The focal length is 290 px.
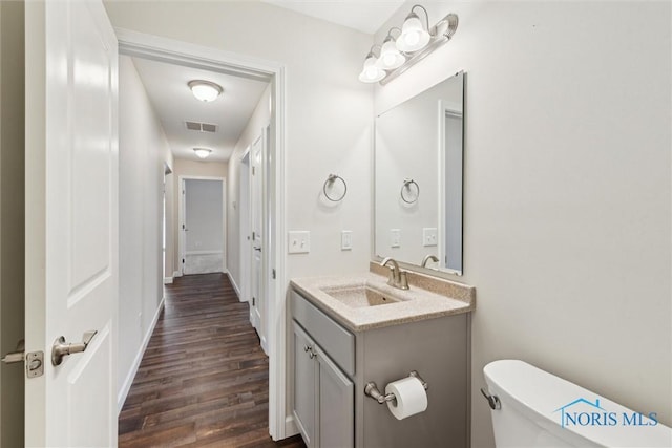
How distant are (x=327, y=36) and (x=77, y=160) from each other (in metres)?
1.47

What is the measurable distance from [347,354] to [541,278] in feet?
2.40

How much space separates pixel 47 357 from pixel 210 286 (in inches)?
183

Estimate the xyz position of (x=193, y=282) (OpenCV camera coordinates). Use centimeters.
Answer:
(-258, 107, 532)

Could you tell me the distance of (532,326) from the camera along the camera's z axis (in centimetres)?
103

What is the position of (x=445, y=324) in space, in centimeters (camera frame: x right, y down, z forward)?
(45, 41, 121)

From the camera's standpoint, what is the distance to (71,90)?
82 cm

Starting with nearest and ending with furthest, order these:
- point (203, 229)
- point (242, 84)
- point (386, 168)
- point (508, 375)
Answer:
point (508, 375)
point (386, 168)
point (242, 84)
point (203, 229)

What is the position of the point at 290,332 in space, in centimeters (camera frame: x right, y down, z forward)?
(-26, 62, 167)

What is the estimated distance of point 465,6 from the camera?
1274mm

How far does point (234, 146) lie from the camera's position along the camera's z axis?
483 centimetres

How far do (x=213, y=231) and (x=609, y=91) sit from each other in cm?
869

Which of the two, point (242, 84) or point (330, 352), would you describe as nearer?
point (330, 352)

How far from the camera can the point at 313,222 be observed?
1718 millimetres

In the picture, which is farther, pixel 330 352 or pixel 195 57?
pixel 195 57

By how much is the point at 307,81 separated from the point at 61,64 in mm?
1166

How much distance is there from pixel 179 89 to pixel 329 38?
173 cm

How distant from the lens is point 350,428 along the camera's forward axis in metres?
1.06

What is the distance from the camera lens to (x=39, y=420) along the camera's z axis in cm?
66

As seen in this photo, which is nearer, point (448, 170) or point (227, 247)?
point (448, 170)

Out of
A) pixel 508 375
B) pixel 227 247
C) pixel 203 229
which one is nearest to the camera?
pixel 508 375

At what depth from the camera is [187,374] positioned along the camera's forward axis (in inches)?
91.4

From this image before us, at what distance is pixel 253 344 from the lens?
9.25ft
